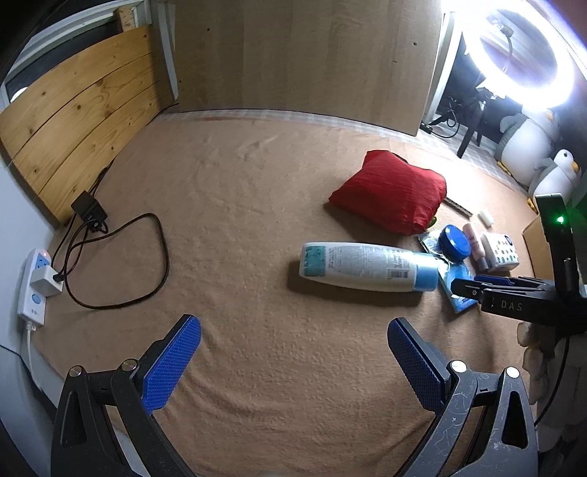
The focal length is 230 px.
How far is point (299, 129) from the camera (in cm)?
36.6
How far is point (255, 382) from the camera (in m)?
0.172
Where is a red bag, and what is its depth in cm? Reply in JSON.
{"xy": [400, 196], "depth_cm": 22.6}
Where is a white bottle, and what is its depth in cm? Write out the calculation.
Location: (341, 264)
Edges: (366, 289), (371, 244)
Span in pixels = √((371 - 366)² + (289 - 244)²) = 45 px
Real span ≈ 4.4 cm
Distance = focal length × real span / span in pixels = 230 × 4.4 / 45 = 22.5 cm
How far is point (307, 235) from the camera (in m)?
0.250
